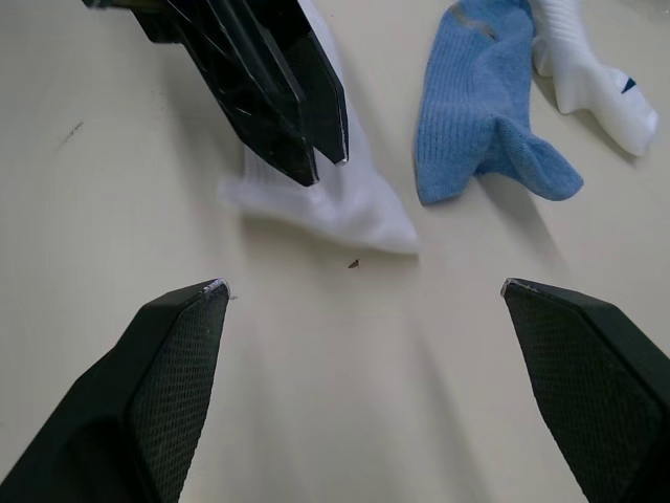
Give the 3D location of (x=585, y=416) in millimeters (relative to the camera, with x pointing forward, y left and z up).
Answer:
(72, -44, -29)

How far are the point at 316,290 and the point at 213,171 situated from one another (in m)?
0.079

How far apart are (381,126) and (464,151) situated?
5.3cm

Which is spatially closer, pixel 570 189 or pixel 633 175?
pixel 570 189

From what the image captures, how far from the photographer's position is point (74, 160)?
0.190 metres

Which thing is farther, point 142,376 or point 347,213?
point 347,213

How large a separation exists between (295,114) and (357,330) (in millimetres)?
101

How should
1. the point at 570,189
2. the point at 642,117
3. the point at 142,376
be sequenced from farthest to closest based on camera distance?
1. the point at 642,117
2. the point at 570,189
3. the point at 142,376

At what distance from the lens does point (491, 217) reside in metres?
0.234

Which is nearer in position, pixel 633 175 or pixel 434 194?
pixel 434 194

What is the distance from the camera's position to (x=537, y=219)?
0.242 meters

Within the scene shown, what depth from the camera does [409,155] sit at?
0.239 metres

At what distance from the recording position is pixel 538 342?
88 millimetres

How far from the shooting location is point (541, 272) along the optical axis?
0.228 meters

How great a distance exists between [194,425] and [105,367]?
0.024 meters

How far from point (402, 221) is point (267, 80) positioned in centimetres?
11.4

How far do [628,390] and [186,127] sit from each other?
209 mm

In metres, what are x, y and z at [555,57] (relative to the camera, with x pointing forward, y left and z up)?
(0.271, -0.147, 0.130)

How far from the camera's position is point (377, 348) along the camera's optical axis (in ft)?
0.621

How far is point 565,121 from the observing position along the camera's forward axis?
0.929 feet

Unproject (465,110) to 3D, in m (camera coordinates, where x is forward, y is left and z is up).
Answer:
(0.219, -0.070, 0.075)

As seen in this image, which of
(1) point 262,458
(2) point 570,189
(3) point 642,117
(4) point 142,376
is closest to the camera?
(4) point 142,376

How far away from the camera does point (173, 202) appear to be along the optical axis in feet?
0.632
